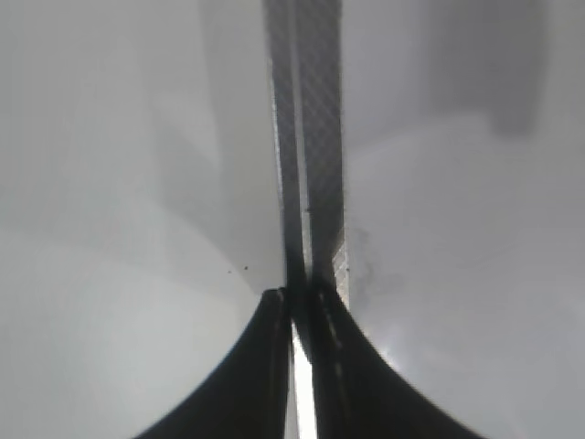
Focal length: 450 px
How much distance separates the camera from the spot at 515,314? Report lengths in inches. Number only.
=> 5
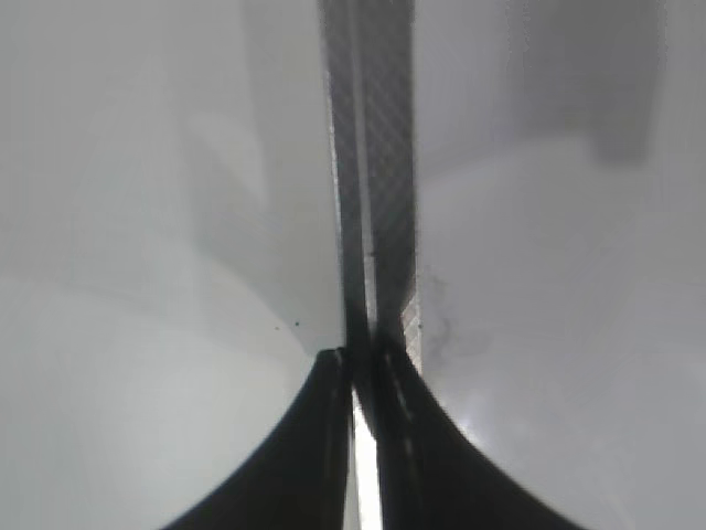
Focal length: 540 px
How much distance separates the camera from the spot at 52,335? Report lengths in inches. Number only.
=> 5
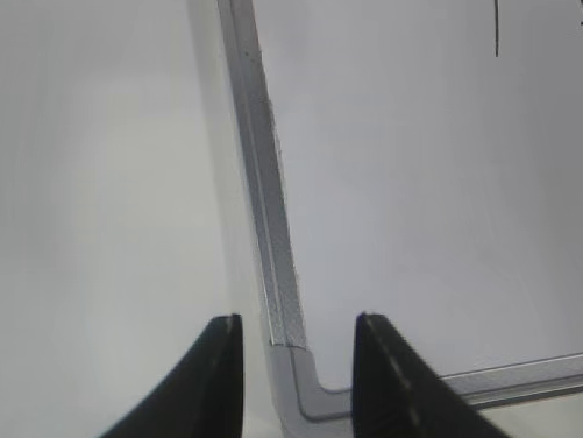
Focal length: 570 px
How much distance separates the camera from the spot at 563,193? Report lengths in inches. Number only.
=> 12
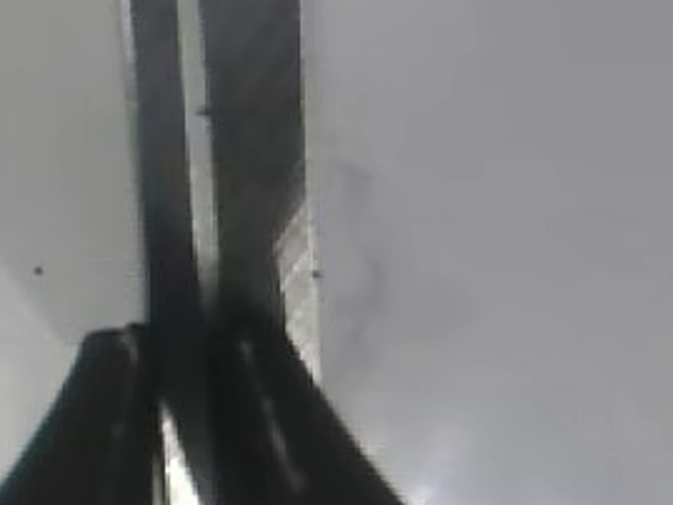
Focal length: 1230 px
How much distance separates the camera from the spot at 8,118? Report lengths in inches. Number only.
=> 5
